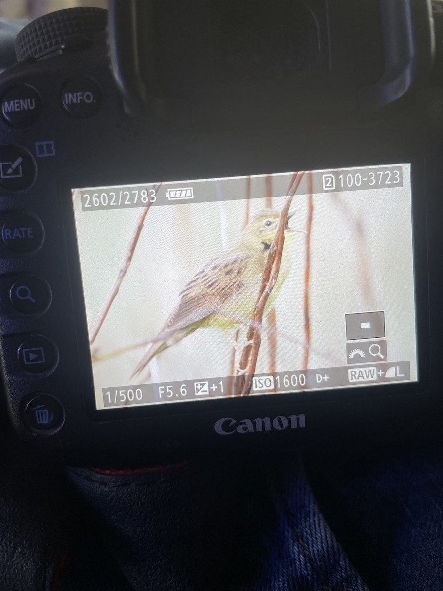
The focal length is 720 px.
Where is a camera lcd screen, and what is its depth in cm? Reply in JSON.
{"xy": [223, 272], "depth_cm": 13.5}
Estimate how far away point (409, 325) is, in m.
0.138
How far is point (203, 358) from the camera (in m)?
0.137
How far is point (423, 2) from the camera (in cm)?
12.7
